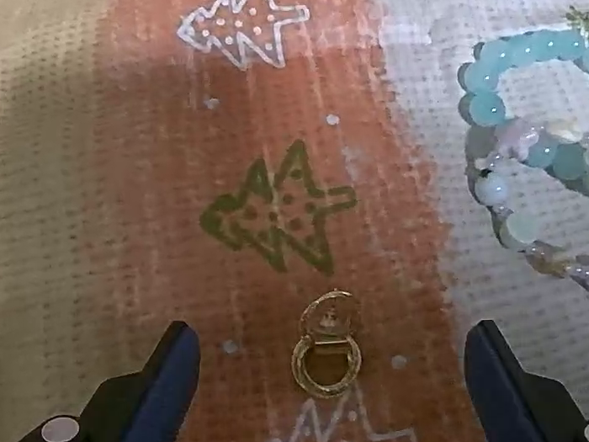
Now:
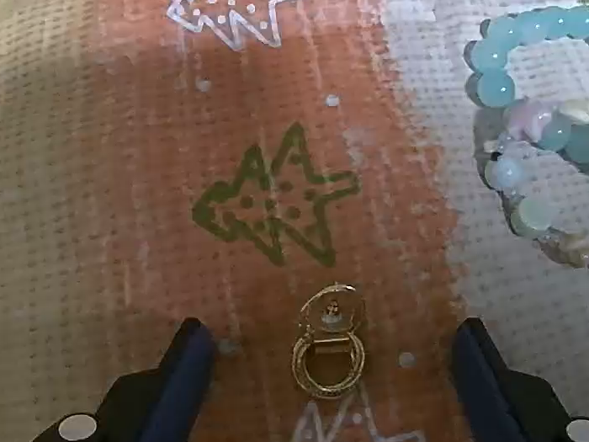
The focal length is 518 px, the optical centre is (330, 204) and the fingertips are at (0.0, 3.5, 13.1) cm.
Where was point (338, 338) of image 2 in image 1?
[336, 340]
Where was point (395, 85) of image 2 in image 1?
[392, 105]
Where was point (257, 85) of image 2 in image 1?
[262, 104]
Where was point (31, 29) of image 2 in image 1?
[46, 44]
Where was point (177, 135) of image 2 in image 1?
[186, 149]
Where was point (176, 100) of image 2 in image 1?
[185, 116]
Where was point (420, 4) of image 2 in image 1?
[416, 28]
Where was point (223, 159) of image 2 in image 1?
[229, 173]
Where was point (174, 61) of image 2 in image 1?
[183, 79]
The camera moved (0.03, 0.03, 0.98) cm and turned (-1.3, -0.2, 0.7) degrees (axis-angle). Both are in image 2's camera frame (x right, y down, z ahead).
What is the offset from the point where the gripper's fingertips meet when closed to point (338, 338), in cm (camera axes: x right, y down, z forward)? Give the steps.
Same point in image 1: (336, 340)
Lens distortion: too large to triangulate
Depth ≈ 12.2 cm
Right of the camera = (x − centre x) × depth ÷ focal length = (338 − 330) × 12.2 ÷ 518 = 0.2 cm
Down from the camera = (y − centre y) × depth ÷ focal length = (338 − 204) × 12.2 ÷ 518 = 3.2 cm
From the fingertips = (right, down, depth) − fingertips = (0.2, 3.2, 12.2) − (0.0, 3.5, 13.1) = (0.2, -0.3, -0.9) cm
Between the fingers? yes
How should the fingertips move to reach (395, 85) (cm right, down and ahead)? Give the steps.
Same point in image 1: (392, 105)
Lens distortion: small
Corrected for the turn = (392, 105) rotated by (1.3, 0.2, -0.7) degrees = (393, 92)
Shift in y = 92 − 85 = 7 px, too small to triangulate
Depth ≈ 14.7 cm
Right of the camera = (x − centre x) × depth ÷ focal length = (395 − 330) × 14.7 ÷ 518 = 1.8 cm
Down from the camera = (y − centre y) × depth ÷ focal length = (85 − 204) × 14.7 ÷ 518 = -3.4 cm
From the fingertips = (right, down, depth) − fingertips = (1.8, -3.4, 14.7) − (0.0, 3.5, 13.1) = (1.8, -6.9, 1.6) cm
Between the fingers? no
